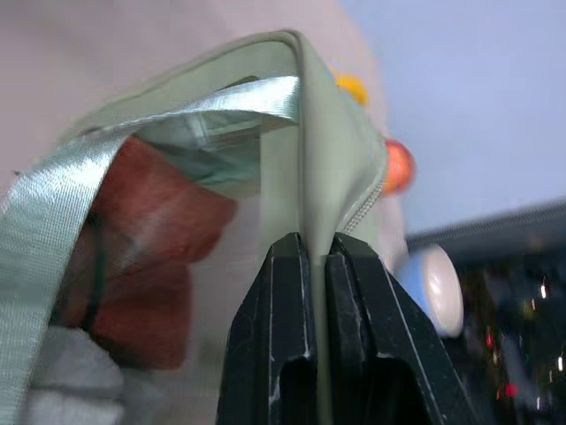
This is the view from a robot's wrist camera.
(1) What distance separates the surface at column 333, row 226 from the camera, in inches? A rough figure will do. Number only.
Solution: 3
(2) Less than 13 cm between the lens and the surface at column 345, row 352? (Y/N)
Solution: Y
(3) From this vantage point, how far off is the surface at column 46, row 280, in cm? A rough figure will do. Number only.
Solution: 12
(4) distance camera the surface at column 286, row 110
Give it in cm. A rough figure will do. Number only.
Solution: 12
